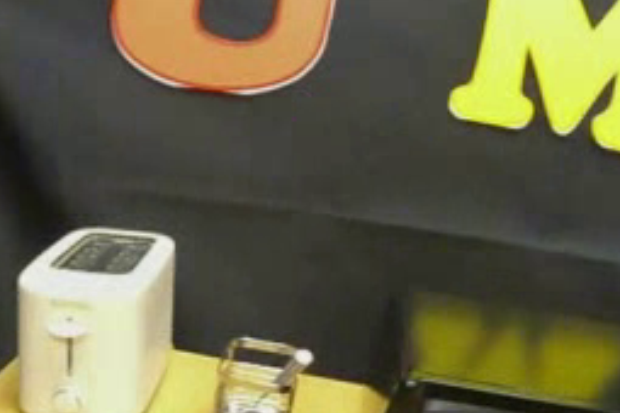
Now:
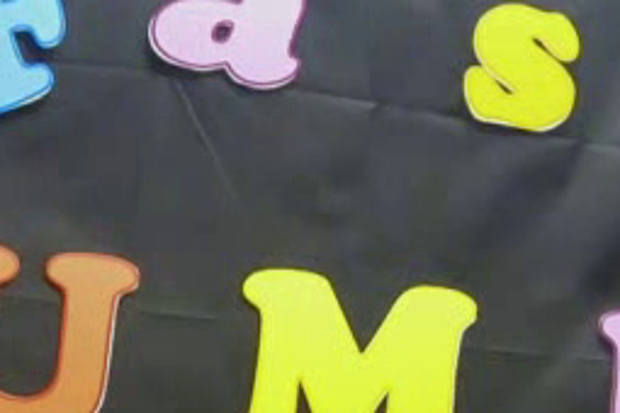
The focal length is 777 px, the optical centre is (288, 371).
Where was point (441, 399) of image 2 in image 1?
out of view
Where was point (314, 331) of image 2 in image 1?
[546, 2]
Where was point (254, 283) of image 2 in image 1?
out of view
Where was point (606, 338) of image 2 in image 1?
out of view
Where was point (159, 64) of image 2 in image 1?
out of view
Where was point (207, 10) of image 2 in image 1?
out of view
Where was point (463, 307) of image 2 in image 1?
out of view
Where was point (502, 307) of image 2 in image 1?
out of view
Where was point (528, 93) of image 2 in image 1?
out of view
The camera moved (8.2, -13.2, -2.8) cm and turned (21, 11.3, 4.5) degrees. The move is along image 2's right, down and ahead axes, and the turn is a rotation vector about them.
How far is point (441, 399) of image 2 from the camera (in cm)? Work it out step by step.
Same point in image 1: out of view, so can't triangulate
Depth ≈ 108.5 cm
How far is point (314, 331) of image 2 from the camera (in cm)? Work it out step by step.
Same point in image 1: (546, 2)
Lens distortion: too large to triangulate
Depth ≈ 106.7 cm
